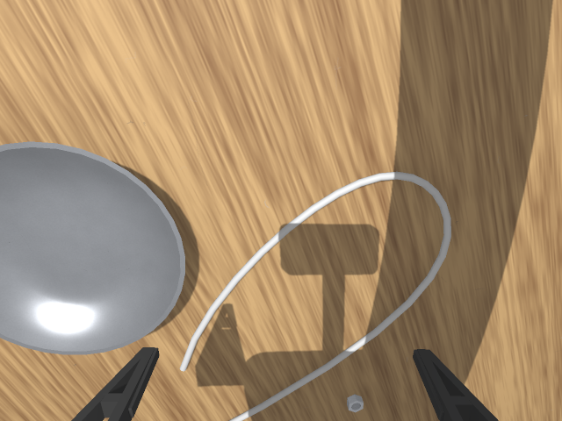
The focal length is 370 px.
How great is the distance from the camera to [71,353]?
0.249 meters

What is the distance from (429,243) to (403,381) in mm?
139

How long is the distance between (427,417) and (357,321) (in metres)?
0.143

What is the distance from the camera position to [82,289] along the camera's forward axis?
25.7 centimetres

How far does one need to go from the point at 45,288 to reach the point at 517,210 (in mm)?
337

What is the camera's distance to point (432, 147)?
0.247 m

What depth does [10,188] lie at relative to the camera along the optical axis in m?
0.220

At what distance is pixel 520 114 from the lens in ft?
0.801

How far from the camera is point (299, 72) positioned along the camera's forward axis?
0.220m

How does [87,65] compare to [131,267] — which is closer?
[87,65]

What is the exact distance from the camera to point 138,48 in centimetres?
20.6

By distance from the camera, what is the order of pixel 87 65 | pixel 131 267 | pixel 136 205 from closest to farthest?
pixel 87 65, pixel 136 205, pixel 131 267

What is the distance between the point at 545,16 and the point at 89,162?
0.279 meters

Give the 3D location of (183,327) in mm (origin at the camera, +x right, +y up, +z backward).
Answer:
(-74, -89, -283)

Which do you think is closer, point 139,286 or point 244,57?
point 244,57

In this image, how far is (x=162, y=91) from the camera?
216 mm

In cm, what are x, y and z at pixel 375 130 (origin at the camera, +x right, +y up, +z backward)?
(6.0, 5.1, -23.8)
